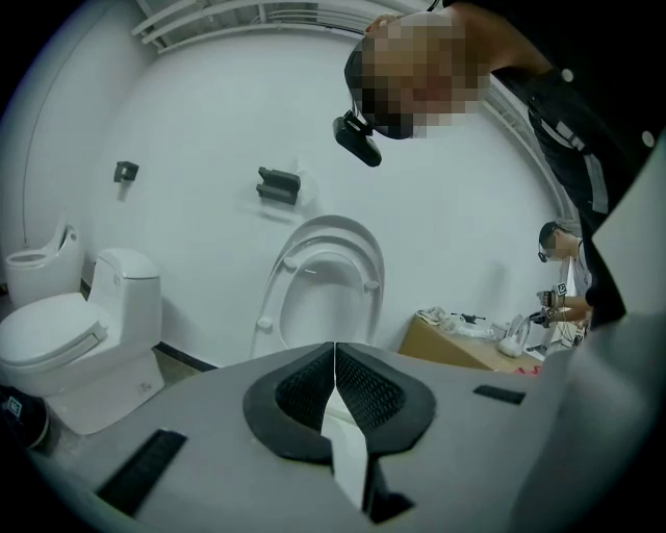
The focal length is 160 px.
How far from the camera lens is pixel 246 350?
0.710 meters

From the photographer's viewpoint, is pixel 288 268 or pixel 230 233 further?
pixel 230 233

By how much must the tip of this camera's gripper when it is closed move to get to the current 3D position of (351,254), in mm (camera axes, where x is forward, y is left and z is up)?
(363, -43, 87)

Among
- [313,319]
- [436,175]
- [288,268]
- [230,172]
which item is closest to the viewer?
[288,268]

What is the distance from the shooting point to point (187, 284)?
639mm

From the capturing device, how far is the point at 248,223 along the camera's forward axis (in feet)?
2.139

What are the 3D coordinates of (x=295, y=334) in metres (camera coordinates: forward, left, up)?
(0.490, 0.131, -0.230)

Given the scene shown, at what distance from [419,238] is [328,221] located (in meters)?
0.509

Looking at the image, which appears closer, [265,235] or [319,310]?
[319,310]

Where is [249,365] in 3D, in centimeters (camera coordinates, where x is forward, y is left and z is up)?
(7.2, 4.7, -5.6)

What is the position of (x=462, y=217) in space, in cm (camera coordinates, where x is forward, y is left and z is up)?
(76.2, -76.3, 29.0)

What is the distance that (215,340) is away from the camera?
26.95 inches

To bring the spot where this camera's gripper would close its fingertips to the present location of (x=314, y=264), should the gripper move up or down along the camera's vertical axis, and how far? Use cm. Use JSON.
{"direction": "up", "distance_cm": 5.6}

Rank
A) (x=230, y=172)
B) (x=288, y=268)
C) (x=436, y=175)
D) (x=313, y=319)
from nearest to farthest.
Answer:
(x=288, y=268)
(x=313, y=319)
(x=230, y=172)
(x=436, y=175)

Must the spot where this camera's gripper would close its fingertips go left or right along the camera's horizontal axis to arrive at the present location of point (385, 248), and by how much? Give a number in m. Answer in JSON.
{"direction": "right", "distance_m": 0.235}

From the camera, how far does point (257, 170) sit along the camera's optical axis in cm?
61.7

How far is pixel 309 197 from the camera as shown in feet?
2.138

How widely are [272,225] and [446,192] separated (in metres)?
0.949

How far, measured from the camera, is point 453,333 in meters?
0.607

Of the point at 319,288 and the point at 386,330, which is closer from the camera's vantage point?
the point at 319,288

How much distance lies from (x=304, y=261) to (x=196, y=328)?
78.8 centimetres

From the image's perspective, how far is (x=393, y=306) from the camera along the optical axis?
0.773m

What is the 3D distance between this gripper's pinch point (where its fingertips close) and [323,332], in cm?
42.9

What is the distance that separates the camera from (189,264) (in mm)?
630

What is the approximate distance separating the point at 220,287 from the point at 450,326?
1.145 meters

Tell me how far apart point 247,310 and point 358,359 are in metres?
0.767

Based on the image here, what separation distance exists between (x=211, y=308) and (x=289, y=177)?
2.404ft
